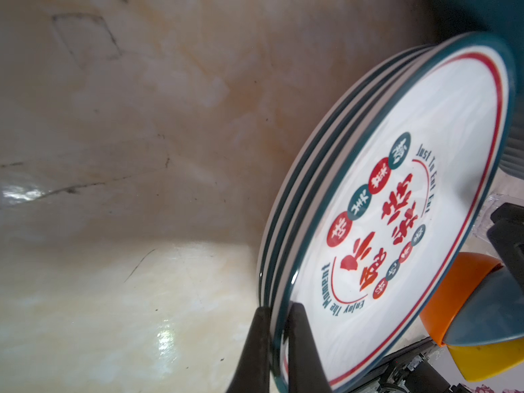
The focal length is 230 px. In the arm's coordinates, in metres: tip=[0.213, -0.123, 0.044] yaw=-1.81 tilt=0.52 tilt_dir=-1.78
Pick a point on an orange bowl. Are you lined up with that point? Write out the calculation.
Orange bowl: at (452, 296)
Spot straight below the gripper: (236, 260)
Offset right in the image ~ 0.210 m
Offset up in the image ~ -0.104 m
Image right, in the arm's axes = (cos(yaw), sin(yaw)) = (cos(-1.81), sin(-1.81)) = (-0.237, -0.972)
Image up, in the arm's axes = (-sin(yaw), cos(yaw)) = (0.972, -0.237)
Move = offset right * image right + offset up * image up = 0.210 * (-0.237, -0.972) + (-0.104) * (0.972, -0.237) = (-0.151, -0.179) m
New position = tip + move = (0.213, -0.123) + (-0.151, -0.179) = (0.062, -0.302) m
Length of the move = sqrt((-0.151)**2 + (-0.179)**2) = 0.234 m
Lined up (within 0.02 m)? 0.234 >= 0.02, so no
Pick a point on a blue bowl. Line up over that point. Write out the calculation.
Blue bowl: at (494, 314)
Spot straight below the gripper: (236, 260)
Offset right in the image ~ 0.212 m
Offset up in the image ~ -0.097 m
Image right, in the arm's axes = (cos(yaw), sin(yaw)) = (cos(-1.81), sin(-1.81)) = (-0.237, -0.972)
Image up, in the arm's axes = (-sin(yaw), cos(yaw)) = (0.972, -0.237)
Move = offset right * image right + offset up * image up = 0.212 * (-0.237, -0.972) + (-0.097) * (0.972, -0.237) = (-0.145, -0.183) m
New position = tip + move = (0.213, -0.123) + (-0.145, -0.183) = (0.068, -0.306) m
Length of the move = sqrt((-0.145)**2 + (-0.183)**2) = 0.233 m
Lined up already (within 0.02 m)? 0.233 >= 0.02, so no
